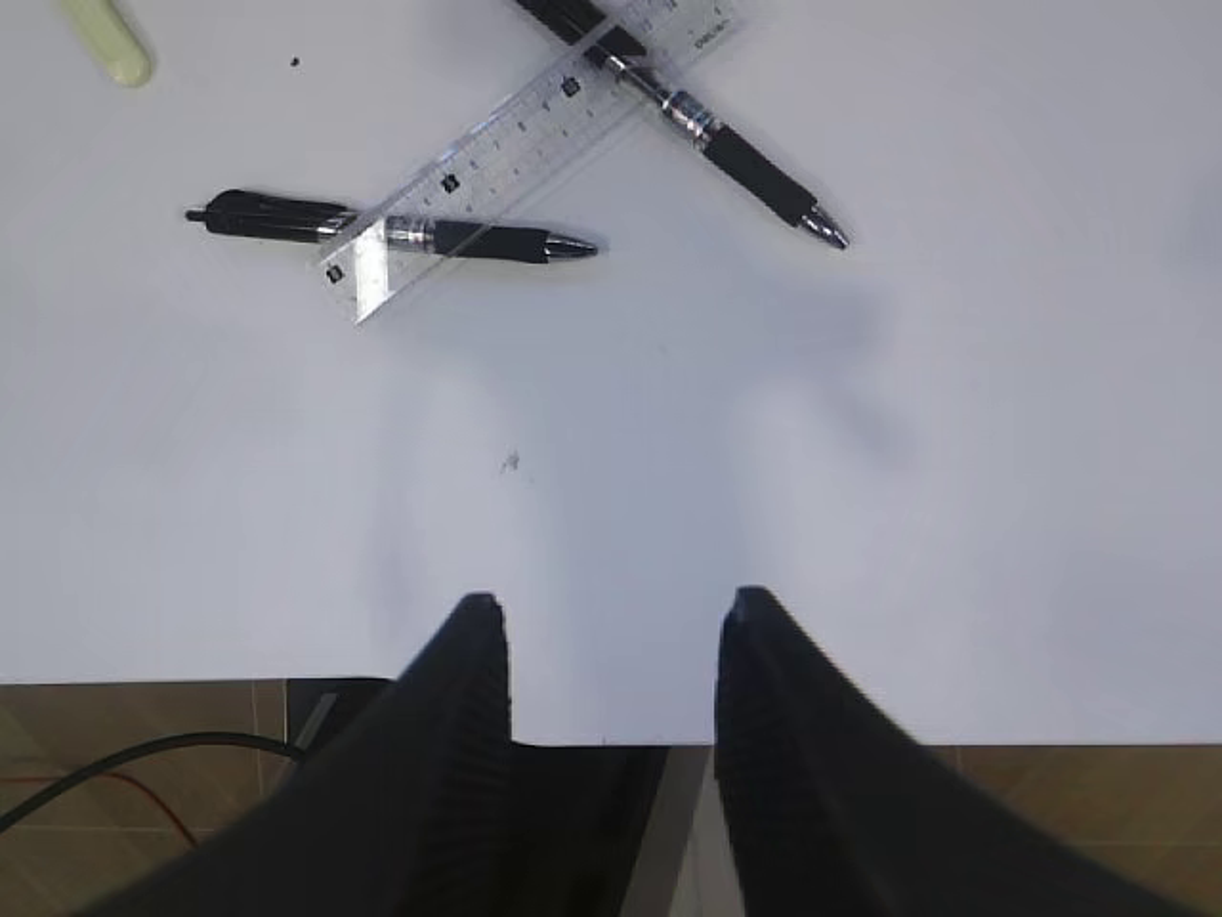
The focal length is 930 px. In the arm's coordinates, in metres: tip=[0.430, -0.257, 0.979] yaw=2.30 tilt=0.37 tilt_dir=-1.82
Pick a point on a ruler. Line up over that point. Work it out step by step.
Ruler: pixel (569, 106)
Where the gripper would land: (719, 432)
Error right in the image: about -0.049 m
Error up in the image: about 0.104 m
Image right, in the arm's axes = (cos(yaw), sin(yaw)) = (cos(2.30), sin(2.30)) = (-0.666, 0.746)
Image up, in the arm's axes = (-sin(yaw), cos(yaw)) = (-0.746, -0.666)
Move = error right * image right + error up * image up = -0.049 * (-0.666, 0.746) + 0.104 * (-0.746, -0.666) = (-0.045, -0.106) m
New position = tip + move = (0.430, -0.257) + (-0.045, -0.106) = (0.385, -0.363) m
Length of the move = sqrt((-0.045)^2 + (-0.106)^2) = 0.115 m
Already lined up (within 0.02 m)? 0.115 >= 0.02, so no
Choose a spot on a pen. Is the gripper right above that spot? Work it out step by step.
Pen: pixel (617, 52)
Where the gripper would land: (719, 432)
Error right in the image: about -0.034 m
Error up in the image: about 0.120 m
Image right, in the arm's axes = (cos(yaw), sin(yaw)) = (cos(2.30), sin(2.30)) = (-0.666, 0.746)
Image up, in the arm's axes = (-sin(yaw), cos(yaw)) = (-0.746, -0.666)
Move = error right * image right + error up * image up = -0.034 * (-0.666, 0.746) + 0.120 * (-0.746, -0.666) = (-0.067, -0.105) m
New position = tip + move = (0.430, -0.257) + (-0.067, -0.105) = (0.363, -0.362) m
Length of the move = sqrt((-0.067)^2 + (-0.105)^2) = 0.125 m
Lined up (within 0.02 m)? 0.125 >= 0.02, so no
